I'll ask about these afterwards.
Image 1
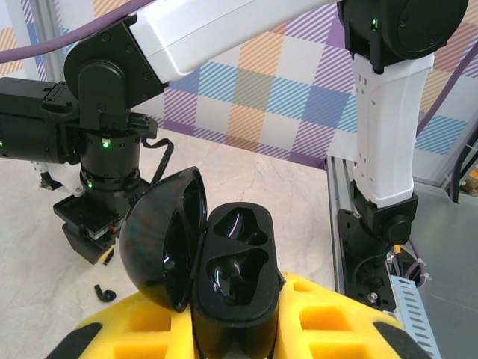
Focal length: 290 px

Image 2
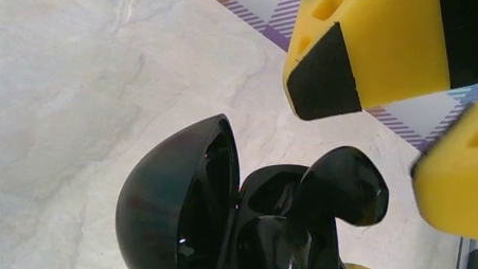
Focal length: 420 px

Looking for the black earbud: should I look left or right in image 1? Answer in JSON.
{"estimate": "left"}
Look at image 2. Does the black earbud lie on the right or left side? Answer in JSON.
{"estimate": "right"}
